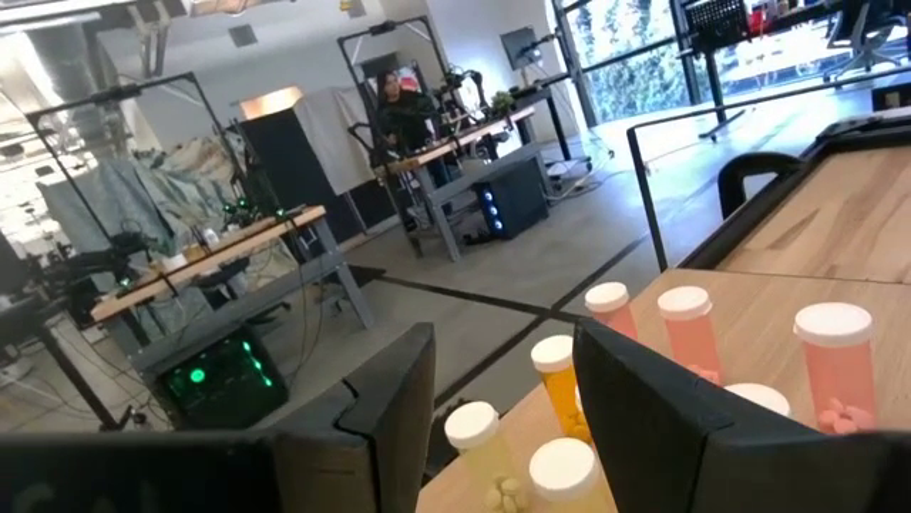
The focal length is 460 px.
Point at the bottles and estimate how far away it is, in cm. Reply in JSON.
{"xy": [685, 331], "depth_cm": 25.2}
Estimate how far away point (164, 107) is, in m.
3.053
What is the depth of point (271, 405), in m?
2.395
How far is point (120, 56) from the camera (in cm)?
308.8
